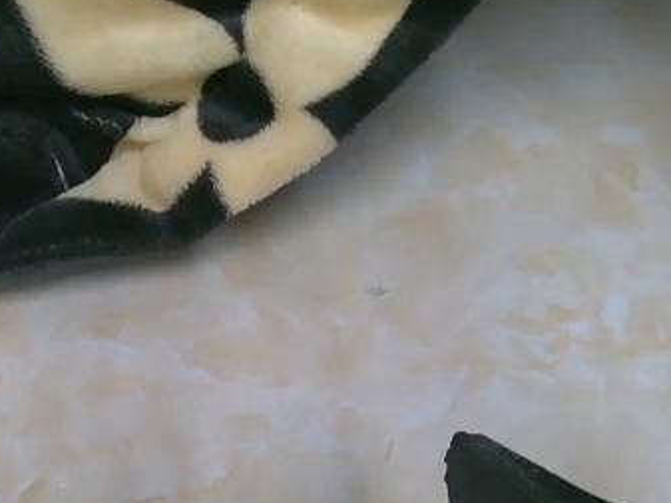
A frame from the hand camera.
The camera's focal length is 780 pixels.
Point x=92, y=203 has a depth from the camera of 23.9cm.
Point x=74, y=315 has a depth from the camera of 24.3cm.
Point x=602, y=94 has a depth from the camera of 31.6cm.
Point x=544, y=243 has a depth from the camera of 27.0cm.
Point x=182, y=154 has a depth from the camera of 23.8cm.
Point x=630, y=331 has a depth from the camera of 25.0cm.
